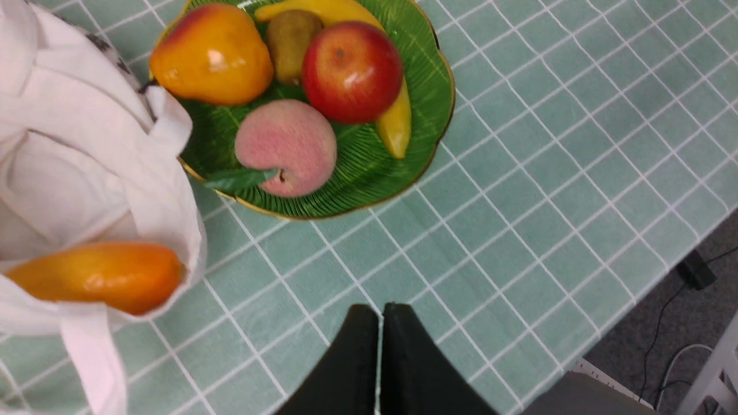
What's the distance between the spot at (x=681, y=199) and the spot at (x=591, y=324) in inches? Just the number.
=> 6.5
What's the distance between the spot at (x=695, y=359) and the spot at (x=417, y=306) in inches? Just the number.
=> 53.9
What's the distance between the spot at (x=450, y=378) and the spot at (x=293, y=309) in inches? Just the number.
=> 13.2
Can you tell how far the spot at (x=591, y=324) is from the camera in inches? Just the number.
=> 17.6
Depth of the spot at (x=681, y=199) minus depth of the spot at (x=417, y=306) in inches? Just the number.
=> 3.0
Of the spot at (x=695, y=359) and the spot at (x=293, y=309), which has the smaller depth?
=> spot at (x=293, y=309)
